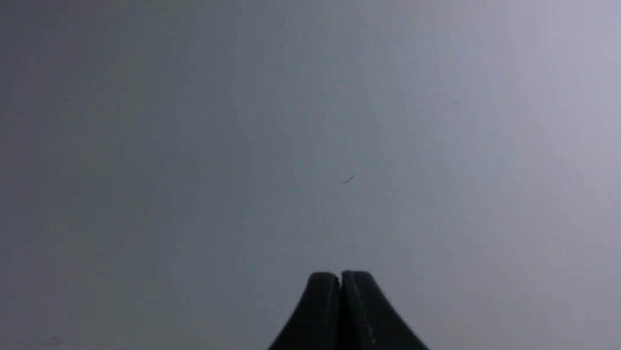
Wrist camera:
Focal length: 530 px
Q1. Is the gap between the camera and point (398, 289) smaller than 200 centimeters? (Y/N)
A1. Y

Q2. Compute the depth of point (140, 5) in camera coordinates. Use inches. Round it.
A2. 34 inches

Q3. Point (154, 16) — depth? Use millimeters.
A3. 867 millimeters

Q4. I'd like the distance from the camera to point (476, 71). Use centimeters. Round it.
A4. 80 centimeters

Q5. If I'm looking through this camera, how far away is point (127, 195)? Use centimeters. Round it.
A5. 87 centimeters

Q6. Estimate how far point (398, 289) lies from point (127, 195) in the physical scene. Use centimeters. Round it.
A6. 46 centimeters

